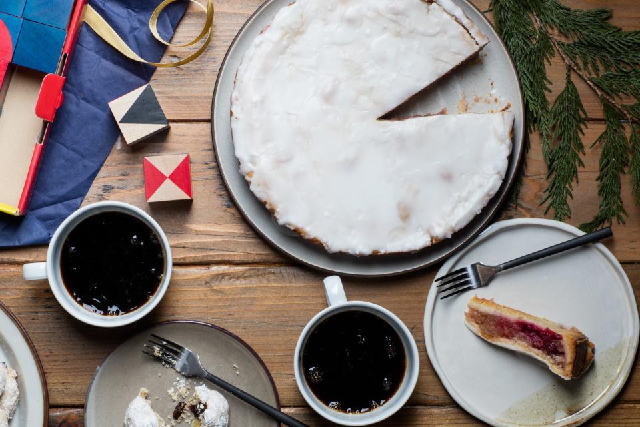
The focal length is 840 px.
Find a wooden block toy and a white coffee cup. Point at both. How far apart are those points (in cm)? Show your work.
Wooden block toy: pixel (139, 115), depth ≈ 66.6 cm
White coffee cup: pixel (57, 276), depth ≈ 63.1 cm
Gap in the image plane ≈ 13.7 cm
Depth gap = 66.6 - 63.1 = 3.5 cm
Total distance = √(gap in the image plane² + depth gap²) = √(13.7² + 3.5²) = 14.1 cm
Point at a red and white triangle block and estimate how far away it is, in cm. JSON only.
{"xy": [167, 178], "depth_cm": 66.0}
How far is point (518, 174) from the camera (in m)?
0.685
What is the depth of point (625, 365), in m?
0.674
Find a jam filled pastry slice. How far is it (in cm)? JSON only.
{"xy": [531, 336], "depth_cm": 66.4}
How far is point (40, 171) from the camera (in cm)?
66.2
